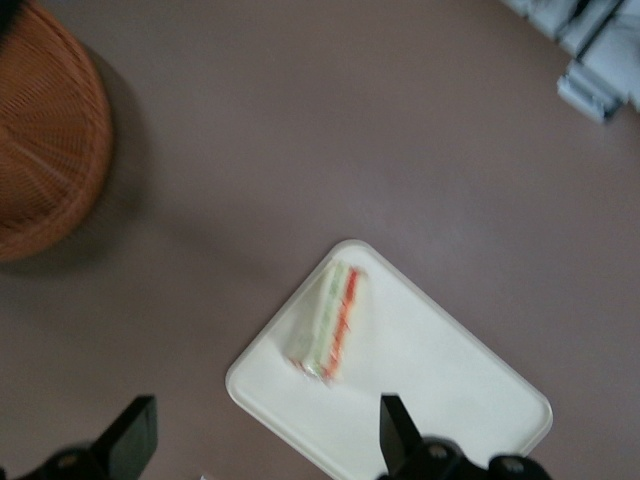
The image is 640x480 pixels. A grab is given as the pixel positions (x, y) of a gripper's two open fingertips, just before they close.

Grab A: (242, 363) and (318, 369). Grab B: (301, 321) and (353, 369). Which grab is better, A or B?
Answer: B

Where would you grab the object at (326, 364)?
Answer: [[299, 330], [353, 359]]

